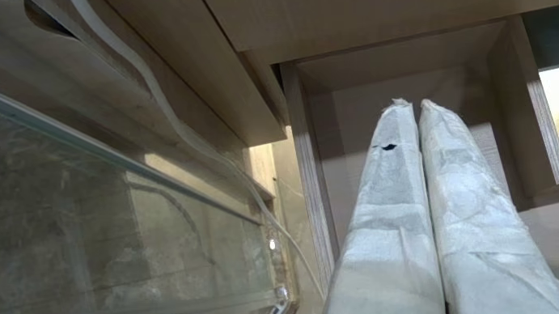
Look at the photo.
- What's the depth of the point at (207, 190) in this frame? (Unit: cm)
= 60.5
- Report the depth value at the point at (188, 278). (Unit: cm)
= 48.5
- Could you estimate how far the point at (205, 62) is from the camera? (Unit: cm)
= 48.2
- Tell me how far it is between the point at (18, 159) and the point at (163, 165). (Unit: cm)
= 19.3
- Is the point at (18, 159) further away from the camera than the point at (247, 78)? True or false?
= false
